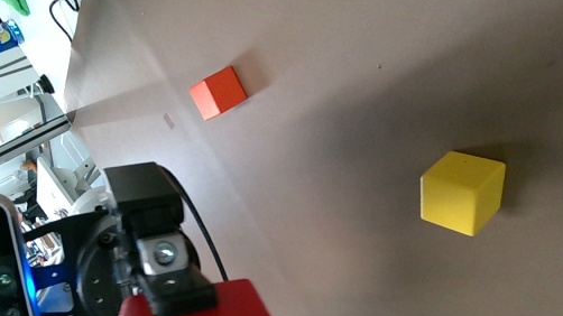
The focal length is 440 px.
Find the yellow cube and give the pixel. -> (462, 192)
